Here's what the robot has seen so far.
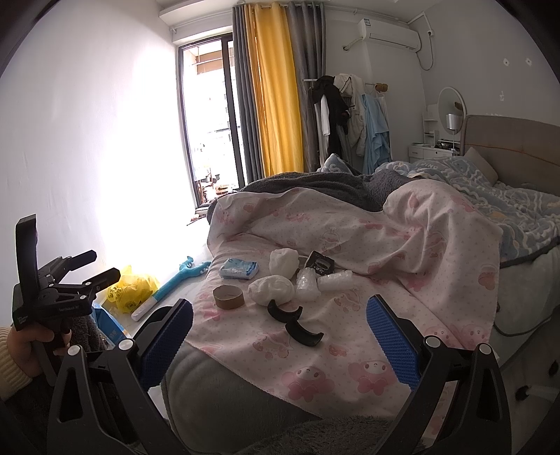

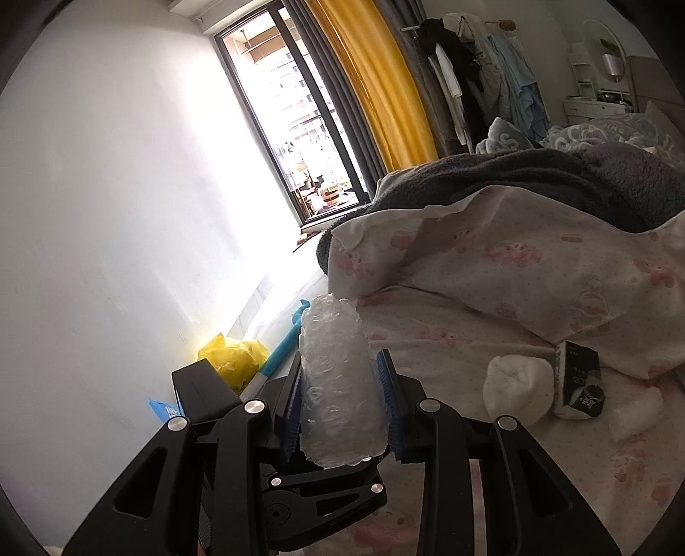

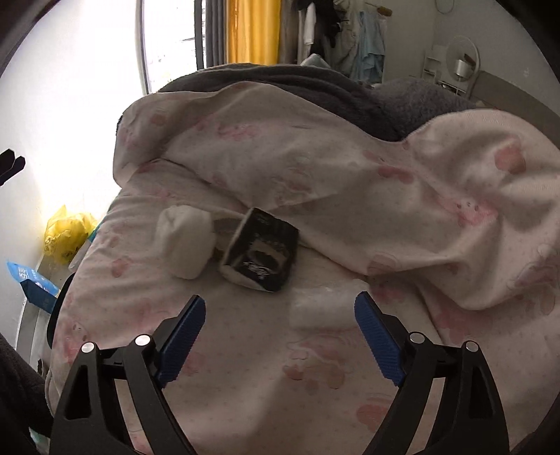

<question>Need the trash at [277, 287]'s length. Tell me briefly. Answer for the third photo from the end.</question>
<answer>7.4 centimetres or so.</answer>
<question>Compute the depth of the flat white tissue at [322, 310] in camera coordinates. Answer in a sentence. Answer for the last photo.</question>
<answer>The flat white tissue at [322, 310] sits about 13.1 centimetres away.</answer>
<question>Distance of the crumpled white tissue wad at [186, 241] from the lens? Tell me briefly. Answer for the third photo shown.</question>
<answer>Estimated at 15.3 centimetres.</answer>
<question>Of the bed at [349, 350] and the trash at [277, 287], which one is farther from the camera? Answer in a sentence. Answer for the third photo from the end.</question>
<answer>The trash is further away.</answer>
